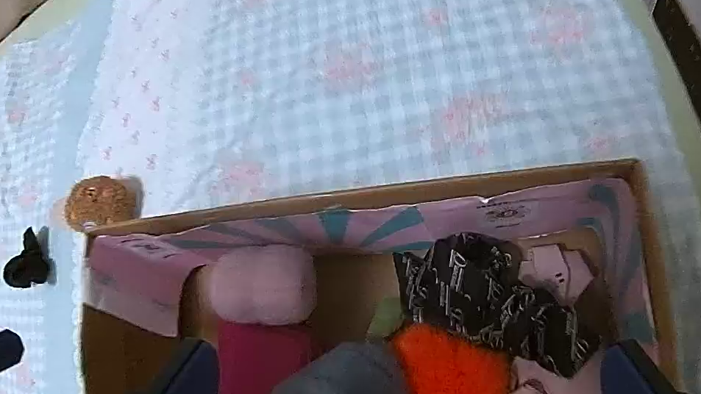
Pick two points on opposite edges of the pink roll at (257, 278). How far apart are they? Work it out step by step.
Physical size ≈ 4.3 cm
Opposite edges: (256, 249), (259, 324)
Apparent size = √((259 − 256)² + (324 − 249)²) = 75 px
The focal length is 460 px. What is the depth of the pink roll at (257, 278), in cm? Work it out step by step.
Depth = focal length × physical size ÷ apparent size = 460 × 4.3 ÷ 75 = 26.4 cm
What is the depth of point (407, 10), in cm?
33.1
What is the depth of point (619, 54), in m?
0.280
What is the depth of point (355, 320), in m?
0.275
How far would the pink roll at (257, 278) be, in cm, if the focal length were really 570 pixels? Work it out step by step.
Depth = focal length × physical size ÷ apparent size = 570 × 4.3 ÷ 75 = 32.7 cm
